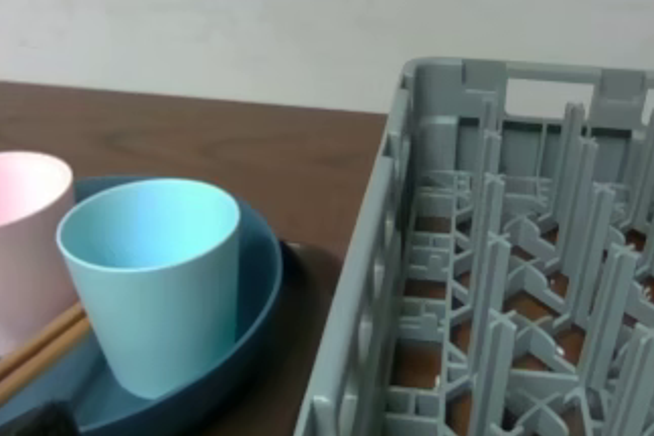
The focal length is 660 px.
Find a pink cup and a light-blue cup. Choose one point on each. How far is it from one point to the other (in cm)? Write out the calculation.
Pink cup: pixel (3, 199), depth ~ 32.9 cm
Light-blue cup: pixel (146, 238), depth ~ 31.4 cm
Offset in the image plane ~ 8.1 cm
Depth offset = 32.9 - 31.4 = 1.5 cm
Total distance = sqrt(offset in the image plane**2 + depth offset**2) = sqrt(8.1**2 + 1.5**2) = 8.2 cm
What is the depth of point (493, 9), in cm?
55.4
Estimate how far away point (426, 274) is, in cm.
38.7
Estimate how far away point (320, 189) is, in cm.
49.5
